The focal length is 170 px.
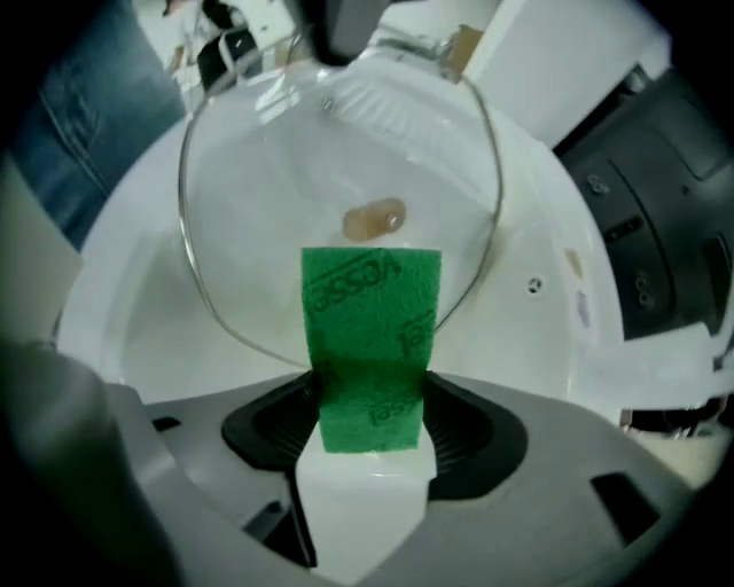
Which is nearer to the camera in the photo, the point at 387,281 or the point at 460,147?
the point at 387,281

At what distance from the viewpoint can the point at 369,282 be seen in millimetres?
87

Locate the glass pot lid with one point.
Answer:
(265, 185)

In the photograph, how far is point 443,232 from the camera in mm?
207

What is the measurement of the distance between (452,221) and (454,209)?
0.77 inches

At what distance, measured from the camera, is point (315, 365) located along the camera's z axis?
0.295ft

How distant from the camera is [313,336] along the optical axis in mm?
89

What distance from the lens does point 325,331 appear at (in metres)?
0.089

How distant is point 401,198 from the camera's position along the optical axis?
204 mm

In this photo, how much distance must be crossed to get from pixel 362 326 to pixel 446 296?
17.6 cm

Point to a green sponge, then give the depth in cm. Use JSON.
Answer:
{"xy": [369, 334], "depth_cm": 8.8}

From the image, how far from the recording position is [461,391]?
0.202 ft

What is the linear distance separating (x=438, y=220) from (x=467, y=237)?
45 mm

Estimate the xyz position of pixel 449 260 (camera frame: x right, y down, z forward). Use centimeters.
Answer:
(10.6, -3.7, 21.1)

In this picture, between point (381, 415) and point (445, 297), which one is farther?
point (445, 297)

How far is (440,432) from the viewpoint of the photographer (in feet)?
0.218

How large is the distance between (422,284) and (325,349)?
0.204ft

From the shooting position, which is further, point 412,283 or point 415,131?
point 415,131

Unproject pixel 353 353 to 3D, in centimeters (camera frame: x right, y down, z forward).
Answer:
(-0.7, 3.5, 8.9)
